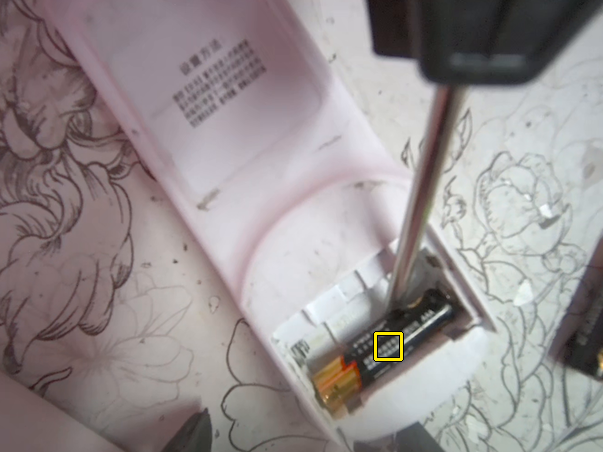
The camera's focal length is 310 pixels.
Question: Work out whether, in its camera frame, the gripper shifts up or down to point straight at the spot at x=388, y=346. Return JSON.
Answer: {"answer": "up"}

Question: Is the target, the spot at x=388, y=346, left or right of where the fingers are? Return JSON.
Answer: {"answer": "right"}

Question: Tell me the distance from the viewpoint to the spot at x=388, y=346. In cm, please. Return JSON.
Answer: {"answer_cm": 8.6}

